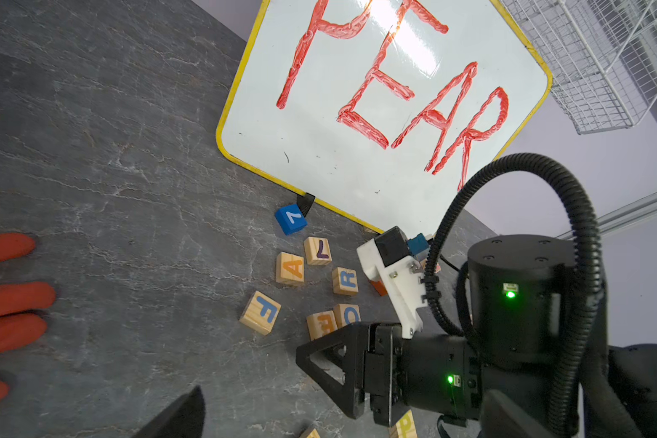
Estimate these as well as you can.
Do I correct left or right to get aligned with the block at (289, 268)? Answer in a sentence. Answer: I'd say left.
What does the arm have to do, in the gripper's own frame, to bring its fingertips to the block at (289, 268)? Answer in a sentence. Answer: You'd move 50 mm left, 77 mm down and 218 mm forward.
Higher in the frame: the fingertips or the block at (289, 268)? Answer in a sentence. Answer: In the frame, the block at (289, 268) appears higher than the fingertips.
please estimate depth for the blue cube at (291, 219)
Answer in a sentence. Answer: I'd say 355 mm.
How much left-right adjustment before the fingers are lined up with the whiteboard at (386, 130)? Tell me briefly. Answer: Estimate: 67 mm right.
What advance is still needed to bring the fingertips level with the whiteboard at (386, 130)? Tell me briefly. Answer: 323 mm along the approach axis.
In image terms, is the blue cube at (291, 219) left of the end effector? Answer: Yes.
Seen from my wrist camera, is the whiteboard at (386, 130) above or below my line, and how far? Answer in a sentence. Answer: I'd say 51 mm up.
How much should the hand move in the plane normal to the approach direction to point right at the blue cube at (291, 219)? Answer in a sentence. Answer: Shift 53 mm left and 42 mm down.
